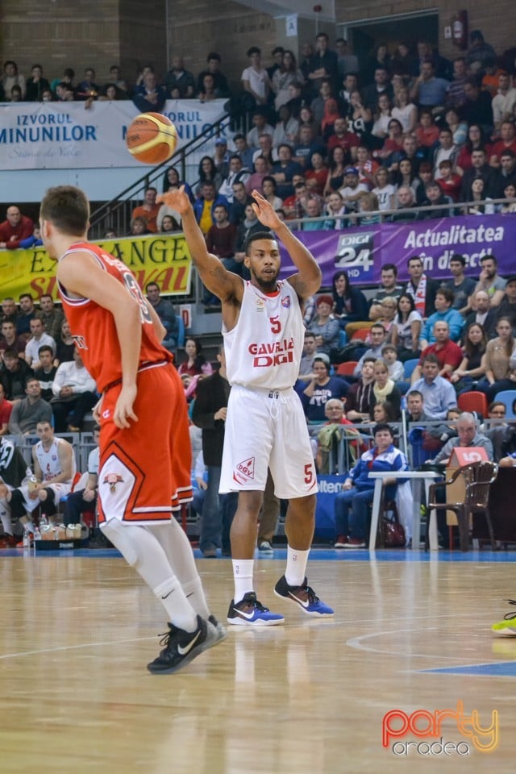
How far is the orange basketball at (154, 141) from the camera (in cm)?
715.6
